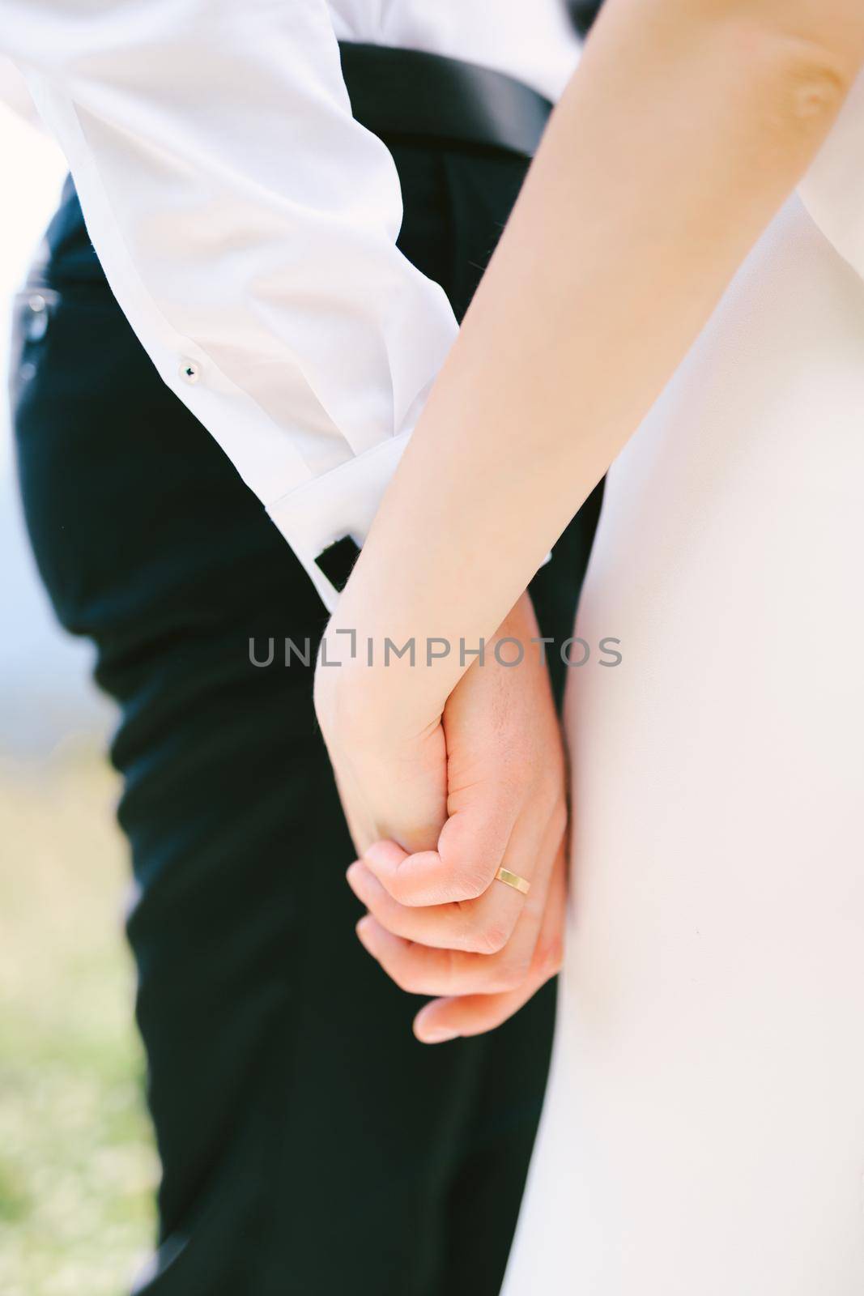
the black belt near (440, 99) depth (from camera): 630 mm.
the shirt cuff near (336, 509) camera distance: 567 mm.
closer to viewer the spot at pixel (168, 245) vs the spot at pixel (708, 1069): The spot at pixel (708, 1069).
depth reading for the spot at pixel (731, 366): 486 mm.
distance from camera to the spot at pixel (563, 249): 433 mm.
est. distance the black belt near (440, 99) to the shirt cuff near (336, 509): 210 mm.
